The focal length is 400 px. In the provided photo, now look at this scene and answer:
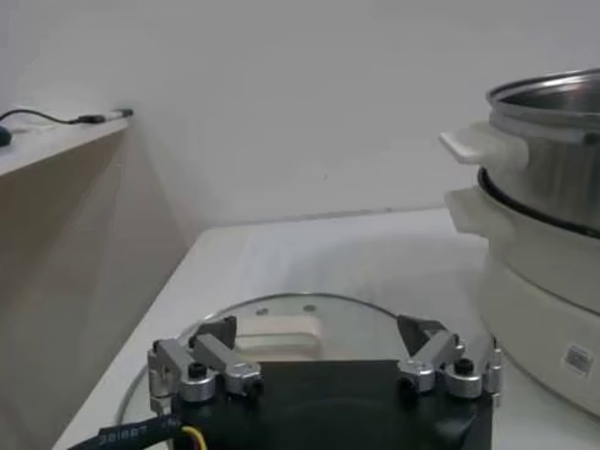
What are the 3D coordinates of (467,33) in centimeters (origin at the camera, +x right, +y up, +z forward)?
(24.2, 27.6, 58.0)

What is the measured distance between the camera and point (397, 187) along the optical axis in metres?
0.680

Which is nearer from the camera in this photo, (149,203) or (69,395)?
(149,203)

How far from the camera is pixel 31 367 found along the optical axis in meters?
0.909

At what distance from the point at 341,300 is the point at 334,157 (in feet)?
0.934

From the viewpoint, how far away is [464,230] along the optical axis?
1.090 ft

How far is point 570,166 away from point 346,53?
1.407ft

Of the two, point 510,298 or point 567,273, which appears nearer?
point 567,273

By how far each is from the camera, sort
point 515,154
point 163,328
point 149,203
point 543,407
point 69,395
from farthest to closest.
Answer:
1. point 69,395
2. point 149,203
3. point 163,328
4. point 543,407
5. point 515,154

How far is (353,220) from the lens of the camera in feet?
2.228

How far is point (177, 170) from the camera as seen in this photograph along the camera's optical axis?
699 millimetres

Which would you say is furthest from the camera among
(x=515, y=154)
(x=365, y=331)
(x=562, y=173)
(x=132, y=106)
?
(x=132, y=106)

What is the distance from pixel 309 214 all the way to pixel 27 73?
0.525 m

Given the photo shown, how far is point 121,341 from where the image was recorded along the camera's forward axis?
0.855 m

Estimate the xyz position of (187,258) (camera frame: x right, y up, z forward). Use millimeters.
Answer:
(-176, -52, 626)

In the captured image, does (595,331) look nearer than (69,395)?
Yes

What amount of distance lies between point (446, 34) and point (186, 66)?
0.396 meters

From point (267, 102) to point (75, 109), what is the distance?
32.9cm

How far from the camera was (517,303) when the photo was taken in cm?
32.5

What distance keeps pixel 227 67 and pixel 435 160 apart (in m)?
0.364

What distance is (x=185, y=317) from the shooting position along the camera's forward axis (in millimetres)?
479

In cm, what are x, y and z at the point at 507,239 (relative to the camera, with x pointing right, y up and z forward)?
(16.3, -1.1, 31.4)

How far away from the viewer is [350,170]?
0.675 metres
